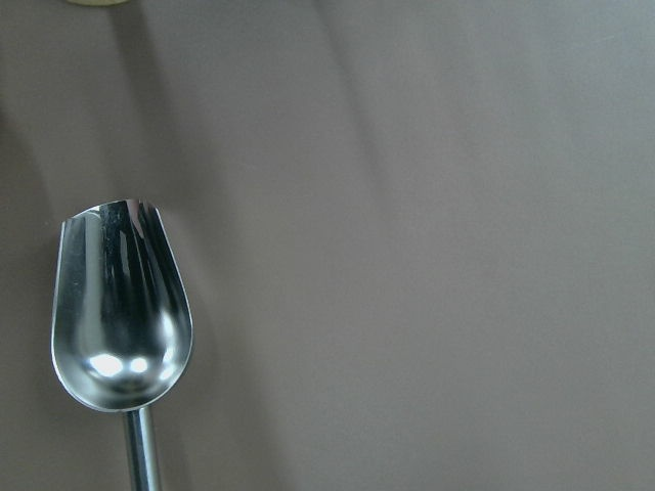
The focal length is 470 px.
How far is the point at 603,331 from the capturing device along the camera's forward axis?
369 mm

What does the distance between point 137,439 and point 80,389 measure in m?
0.052

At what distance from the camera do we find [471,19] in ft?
1.180

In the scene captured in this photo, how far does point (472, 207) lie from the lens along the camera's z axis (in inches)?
14.36

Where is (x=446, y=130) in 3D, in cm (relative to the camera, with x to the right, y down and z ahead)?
(9.0, -8.7, 36.2)

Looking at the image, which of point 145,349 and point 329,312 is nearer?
point 145,349

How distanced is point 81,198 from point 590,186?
391 mm

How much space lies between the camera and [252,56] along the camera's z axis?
14.14 inches

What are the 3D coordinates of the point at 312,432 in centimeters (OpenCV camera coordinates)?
(-1.3, 14.7, 36.9)

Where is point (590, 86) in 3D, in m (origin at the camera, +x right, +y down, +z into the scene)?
(0.200, -0.121, 0.362)

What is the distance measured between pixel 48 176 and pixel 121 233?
7.7cm

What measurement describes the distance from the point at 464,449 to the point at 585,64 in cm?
31.2

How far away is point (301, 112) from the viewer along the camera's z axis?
36.1 cm

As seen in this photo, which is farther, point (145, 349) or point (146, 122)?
point (146, 122)

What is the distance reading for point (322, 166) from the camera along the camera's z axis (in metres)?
0.362

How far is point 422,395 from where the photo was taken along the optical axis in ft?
1.211

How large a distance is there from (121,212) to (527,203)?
0.308 metres

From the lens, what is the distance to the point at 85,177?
1.183 feet

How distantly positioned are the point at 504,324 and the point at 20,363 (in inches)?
14.79

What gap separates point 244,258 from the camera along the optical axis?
364mm
